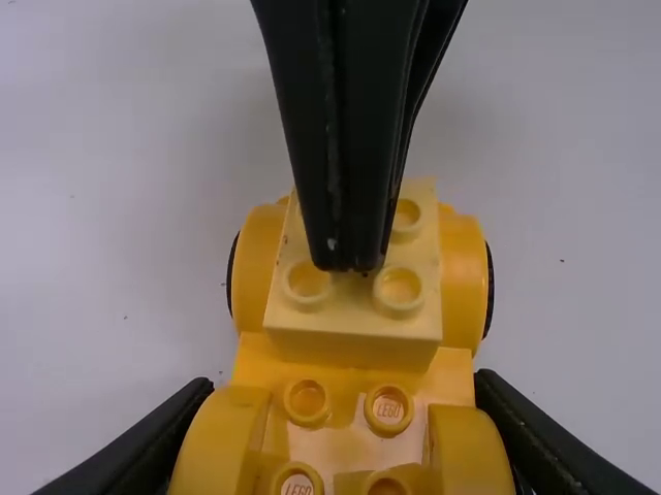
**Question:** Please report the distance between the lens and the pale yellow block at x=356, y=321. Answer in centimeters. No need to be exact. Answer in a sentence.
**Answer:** The estimated depth of the pale yellow block at x=356, y=321 from the camera is 7 cm.

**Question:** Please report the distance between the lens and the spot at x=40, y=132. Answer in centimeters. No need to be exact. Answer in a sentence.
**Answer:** The estimated depth of the spot at x=40, y=132 from the camera is 16 cm.

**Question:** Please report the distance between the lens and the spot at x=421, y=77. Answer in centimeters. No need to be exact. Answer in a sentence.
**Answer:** The estimated depth of the spot at x=421, y=77 from the camera is 8 cm.

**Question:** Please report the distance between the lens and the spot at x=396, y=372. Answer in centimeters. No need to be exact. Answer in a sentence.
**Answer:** The estimated depth of the spot at x=396, y=372 from the camera is 8 cm.

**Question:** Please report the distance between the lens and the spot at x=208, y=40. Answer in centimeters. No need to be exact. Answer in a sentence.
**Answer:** The estimated depth of the spot at x=208, y=40 from the camera is 19 cm.

